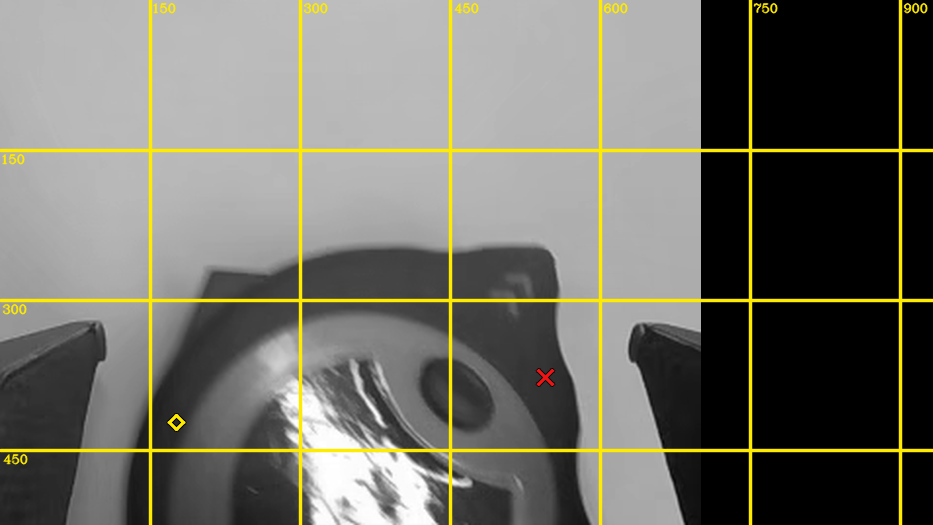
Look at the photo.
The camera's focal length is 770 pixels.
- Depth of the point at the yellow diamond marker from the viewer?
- 91 millimetres.
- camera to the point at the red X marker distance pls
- 104 millimetres.
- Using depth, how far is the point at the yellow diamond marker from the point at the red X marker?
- 49 millimetres.
